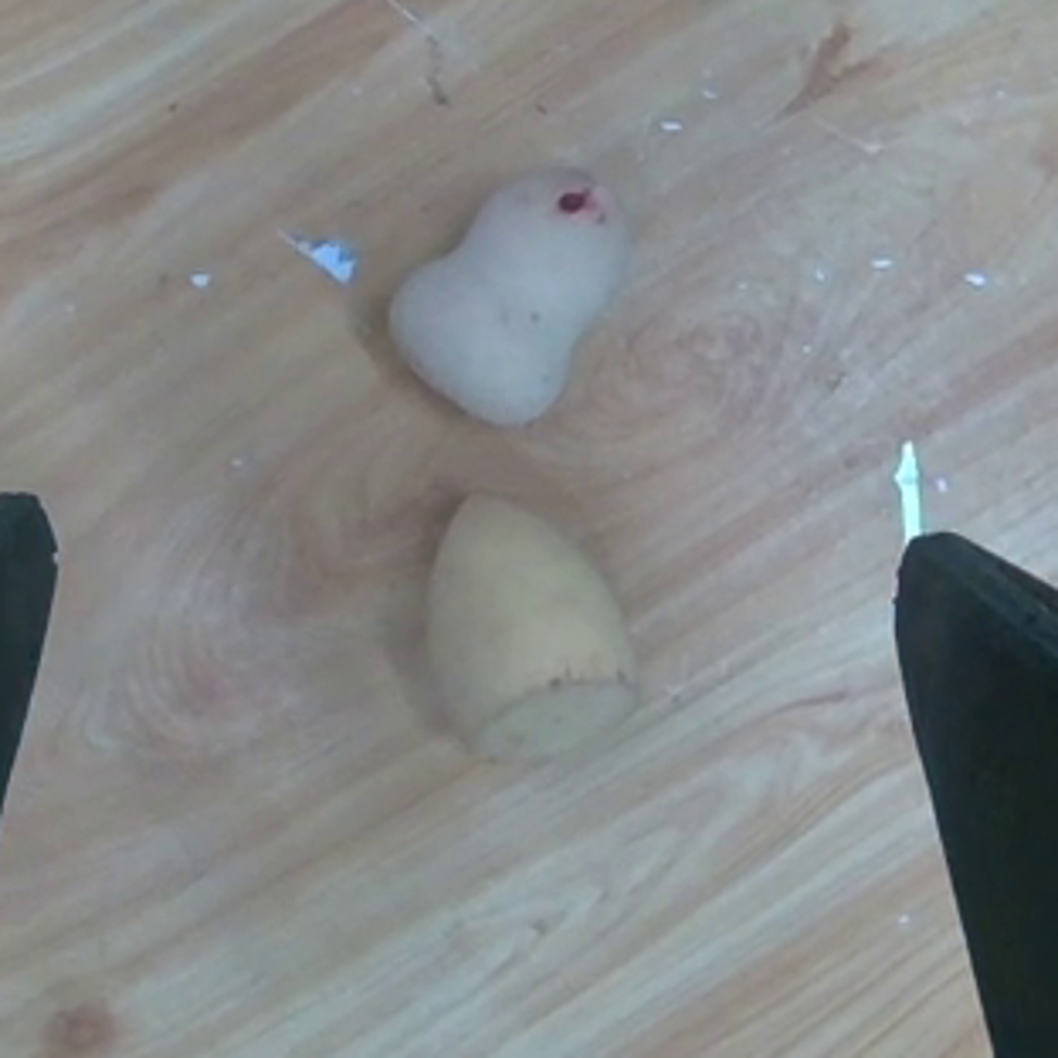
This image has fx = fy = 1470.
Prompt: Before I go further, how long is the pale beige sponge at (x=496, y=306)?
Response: about 0.050m

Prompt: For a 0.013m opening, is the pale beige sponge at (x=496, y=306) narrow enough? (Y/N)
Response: N

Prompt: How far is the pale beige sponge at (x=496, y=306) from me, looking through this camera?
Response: about 0.282m

